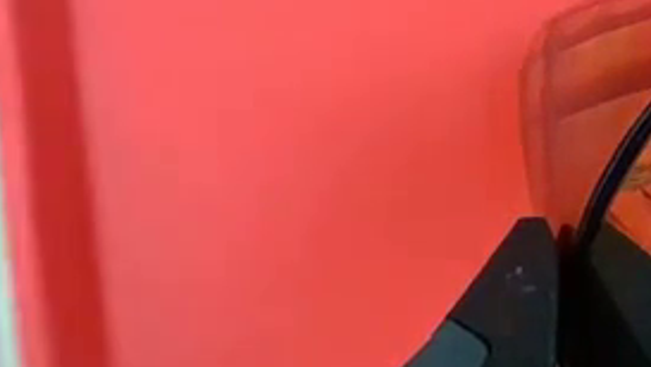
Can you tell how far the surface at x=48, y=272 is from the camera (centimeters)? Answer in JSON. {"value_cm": 29.2}
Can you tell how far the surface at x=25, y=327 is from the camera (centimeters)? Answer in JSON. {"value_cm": 28.9}
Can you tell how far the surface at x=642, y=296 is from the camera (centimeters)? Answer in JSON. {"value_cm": 7.5}
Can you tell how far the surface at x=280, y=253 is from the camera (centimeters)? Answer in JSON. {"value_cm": 30.3}
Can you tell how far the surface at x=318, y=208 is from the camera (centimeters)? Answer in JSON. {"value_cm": 30.1}
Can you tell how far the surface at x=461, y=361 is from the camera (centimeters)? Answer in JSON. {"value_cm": 6.6}
